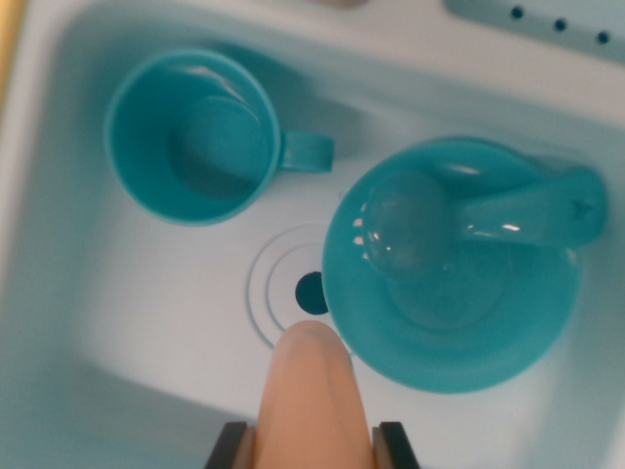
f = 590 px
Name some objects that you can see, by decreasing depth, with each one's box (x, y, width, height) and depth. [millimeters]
1. white toy sink: [0, 0, 625, 469]; 249 mm
2. teal cup: [104, 50, 230, 175]; 240 mm
3. teal bowl: [322, 139, 259, 254]; 235 mm
4. teal spoon: [363, 169, 243, 112]; 210 mm

